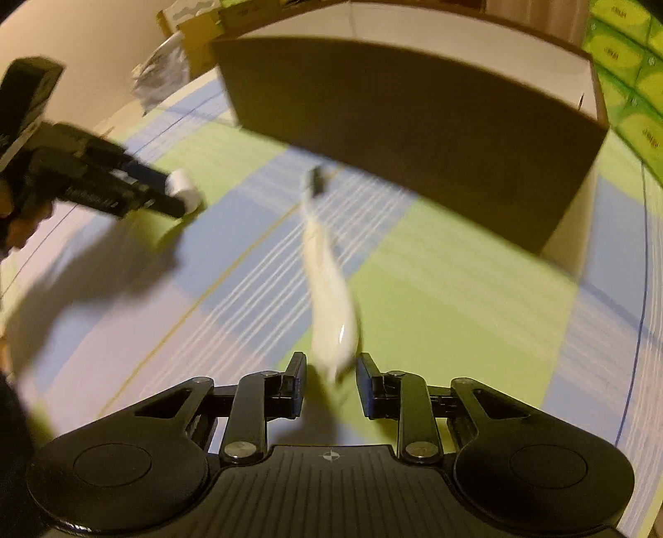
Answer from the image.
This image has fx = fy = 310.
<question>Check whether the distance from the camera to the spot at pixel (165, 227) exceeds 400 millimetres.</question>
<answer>No</answer>
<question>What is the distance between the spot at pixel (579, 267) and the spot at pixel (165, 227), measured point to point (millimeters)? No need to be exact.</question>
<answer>345 millimetres</answer>
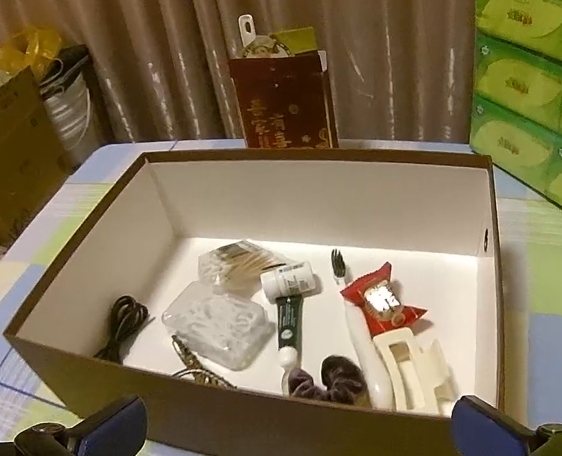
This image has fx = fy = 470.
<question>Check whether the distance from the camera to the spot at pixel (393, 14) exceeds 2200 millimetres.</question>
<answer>No</answer>
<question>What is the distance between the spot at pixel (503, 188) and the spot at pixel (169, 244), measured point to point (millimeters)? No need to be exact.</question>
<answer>386 millimetres</answer>
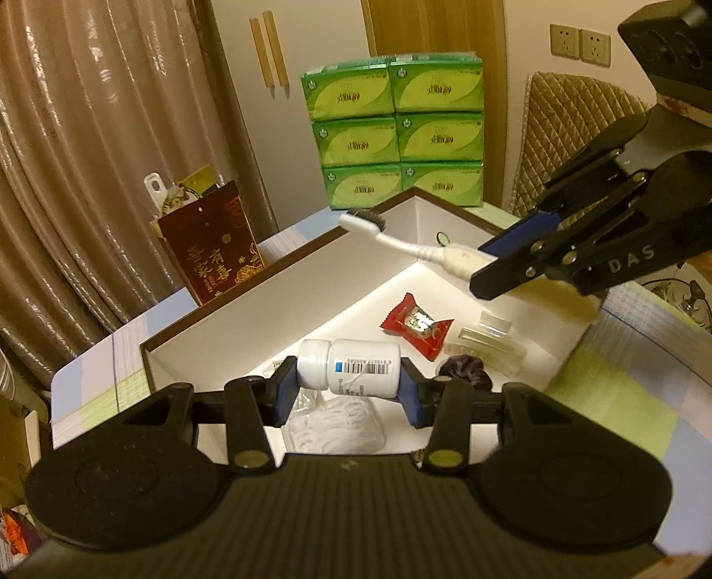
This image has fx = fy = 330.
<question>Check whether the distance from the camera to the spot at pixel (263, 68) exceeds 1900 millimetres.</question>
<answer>No</answer>
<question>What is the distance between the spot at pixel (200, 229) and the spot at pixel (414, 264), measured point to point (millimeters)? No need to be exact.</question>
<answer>265 millimetres</answer>
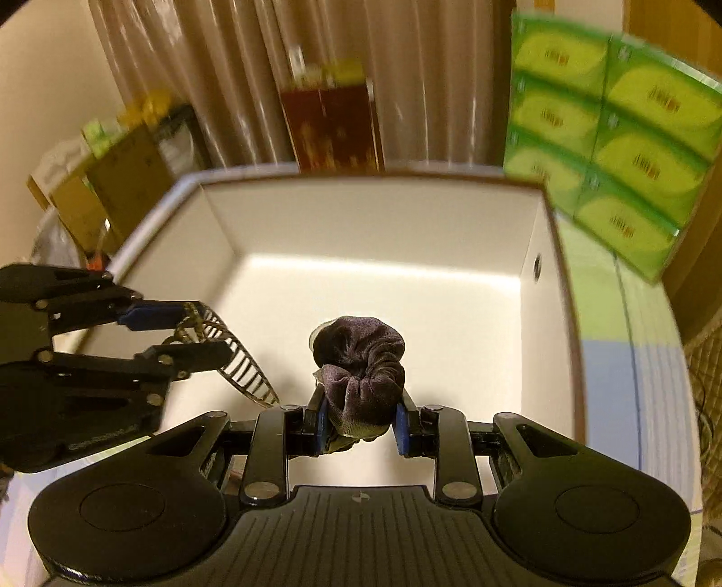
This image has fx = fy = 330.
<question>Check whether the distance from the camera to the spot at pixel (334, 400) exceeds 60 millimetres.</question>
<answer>Yes</answer>
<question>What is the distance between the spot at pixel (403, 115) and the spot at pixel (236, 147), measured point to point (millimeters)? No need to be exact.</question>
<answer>684 millimetres</answer>
